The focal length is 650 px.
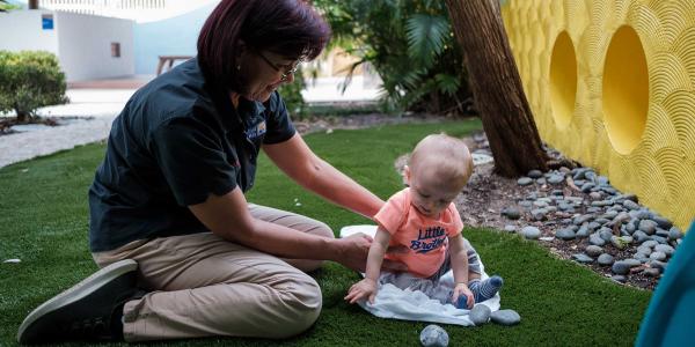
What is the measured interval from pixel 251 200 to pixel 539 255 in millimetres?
1767

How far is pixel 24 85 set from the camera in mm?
8094

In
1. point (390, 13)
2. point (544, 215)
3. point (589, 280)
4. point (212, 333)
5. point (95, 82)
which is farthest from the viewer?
point (95, 82)

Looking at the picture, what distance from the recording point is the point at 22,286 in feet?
7.93

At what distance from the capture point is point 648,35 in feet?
10.3

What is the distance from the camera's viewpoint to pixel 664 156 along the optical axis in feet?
9.92

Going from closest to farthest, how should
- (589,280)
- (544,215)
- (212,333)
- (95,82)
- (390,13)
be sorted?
(212,333) → (589,280) → (544,215) → (390,13) → (95,82)

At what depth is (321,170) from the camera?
2500mm

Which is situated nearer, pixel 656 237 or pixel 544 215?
pixel 656 237

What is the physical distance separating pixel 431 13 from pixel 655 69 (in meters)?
4.71

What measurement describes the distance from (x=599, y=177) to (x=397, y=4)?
415 cm

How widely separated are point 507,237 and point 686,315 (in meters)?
1.74

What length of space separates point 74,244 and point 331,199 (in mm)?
1263

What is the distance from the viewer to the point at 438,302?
2.20 metres

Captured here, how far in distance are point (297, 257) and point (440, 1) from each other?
571 centimetres

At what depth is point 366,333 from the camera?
6.55ft

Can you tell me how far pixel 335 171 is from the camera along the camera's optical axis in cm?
253

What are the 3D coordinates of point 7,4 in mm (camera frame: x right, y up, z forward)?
(-1989, 993, 3822)

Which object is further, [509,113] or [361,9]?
[361,9]

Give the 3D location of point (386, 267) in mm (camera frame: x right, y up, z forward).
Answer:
(138, -335, 2318)

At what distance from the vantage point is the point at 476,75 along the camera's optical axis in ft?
12.9

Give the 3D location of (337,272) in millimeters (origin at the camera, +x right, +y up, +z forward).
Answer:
(-39, -389, 2568)
